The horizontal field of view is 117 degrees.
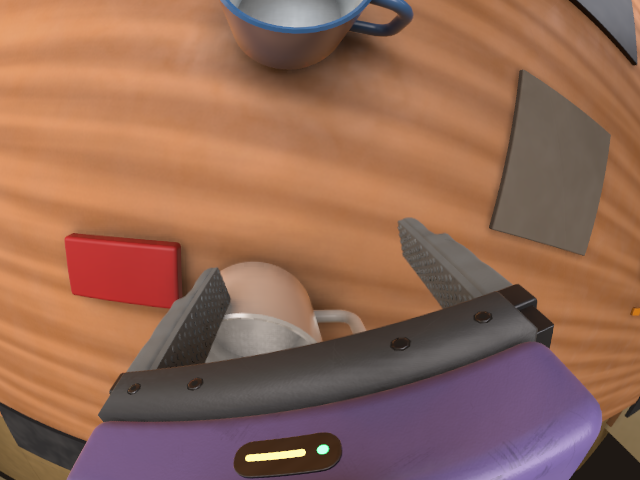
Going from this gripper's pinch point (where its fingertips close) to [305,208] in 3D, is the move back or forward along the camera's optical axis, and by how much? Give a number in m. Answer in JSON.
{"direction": "forward", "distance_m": 0.079}

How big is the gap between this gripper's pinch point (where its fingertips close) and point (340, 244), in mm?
96

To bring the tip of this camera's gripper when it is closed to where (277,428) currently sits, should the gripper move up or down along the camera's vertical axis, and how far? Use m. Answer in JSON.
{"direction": "down", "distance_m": 0.021}

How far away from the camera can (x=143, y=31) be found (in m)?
0.200

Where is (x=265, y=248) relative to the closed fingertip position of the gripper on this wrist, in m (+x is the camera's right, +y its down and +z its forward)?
(-0.042, -0.006, 0.083)

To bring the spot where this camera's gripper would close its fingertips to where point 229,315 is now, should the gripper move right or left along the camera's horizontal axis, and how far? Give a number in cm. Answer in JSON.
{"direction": "left", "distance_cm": 4.7}

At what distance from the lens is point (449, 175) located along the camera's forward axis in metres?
0.275

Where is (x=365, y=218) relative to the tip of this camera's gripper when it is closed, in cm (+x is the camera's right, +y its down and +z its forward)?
(4.6, -3.2, 8.9)

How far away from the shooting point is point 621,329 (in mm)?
422

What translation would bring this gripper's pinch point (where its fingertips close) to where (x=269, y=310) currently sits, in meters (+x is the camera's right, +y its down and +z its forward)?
(-0.025, 0.029, -0.001)

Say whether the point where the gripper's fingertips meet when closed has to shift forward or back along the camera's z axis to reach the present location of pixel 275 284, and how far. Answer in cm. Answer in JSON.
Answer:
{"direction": "forward", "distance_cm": 4.2}

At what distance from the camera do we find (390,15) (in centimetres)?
22.6

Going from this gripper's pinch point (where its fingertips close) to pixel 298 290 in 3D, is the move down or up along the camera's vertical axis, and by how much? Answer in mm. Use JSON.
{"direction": "down", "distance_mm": 27}

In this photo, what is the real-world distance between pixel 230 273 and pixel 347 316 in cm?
10.3

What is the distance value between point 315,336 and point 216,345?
13.2cm

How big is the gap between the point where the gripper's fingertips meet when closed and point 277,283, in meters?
0.056

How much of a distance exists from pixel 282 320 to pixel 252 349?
132 millimetres

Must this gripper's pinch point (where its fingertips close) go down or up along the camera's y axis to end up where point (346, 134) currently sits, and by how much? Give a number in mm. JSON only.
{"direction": "up", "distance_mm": 102}

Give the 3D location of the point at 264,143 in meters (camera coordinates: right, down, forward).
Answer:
(-0.045, -0.079, 0.245)

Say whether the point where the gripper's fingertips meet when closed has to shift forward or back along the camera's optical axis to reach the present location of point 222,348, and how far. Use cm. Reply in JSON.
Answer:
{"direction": "forward", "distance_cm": 9.5}
